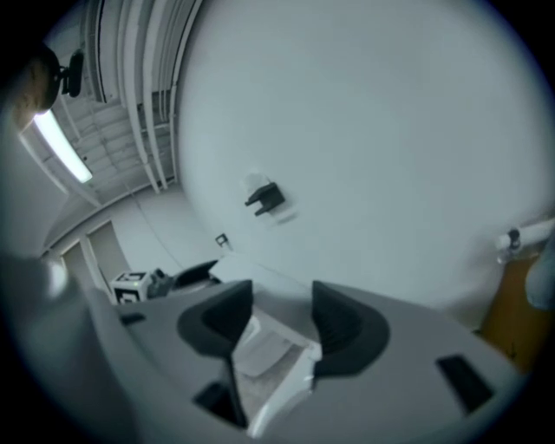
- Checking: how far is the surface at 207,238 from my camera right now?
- ~229.6 centimetres.
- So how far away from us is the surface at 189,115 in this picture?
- ~83.6 centimetres.
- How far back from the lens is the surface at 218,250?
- ~225.2 centimetres.
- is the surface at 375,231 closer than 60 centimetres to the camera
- Yes.
